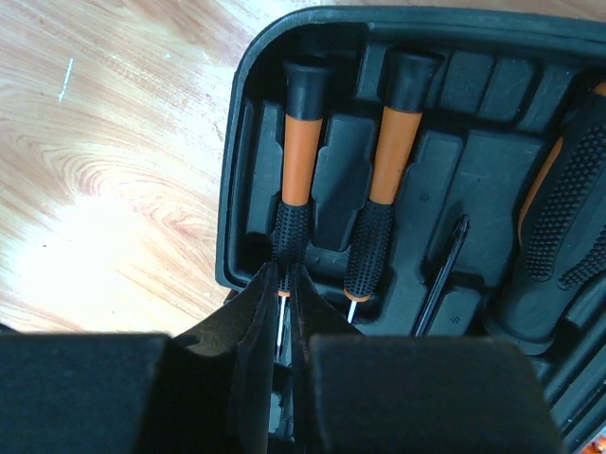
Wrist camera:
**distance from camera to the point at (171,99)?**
15.2 centimeters.

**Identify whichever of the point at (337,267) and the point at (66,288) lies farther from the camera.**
The point at (66,288).

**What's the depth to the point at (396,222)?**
13.0 centimeters.

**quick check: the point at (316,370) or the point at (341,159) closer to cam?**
The point at (316,370).

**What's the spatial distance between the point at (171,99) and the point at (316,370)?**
14.5 centimeters.

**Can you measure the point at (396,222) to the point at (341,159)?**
3.0 centimeters.

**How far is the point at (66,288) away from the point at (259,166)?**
18.0 centimeters.

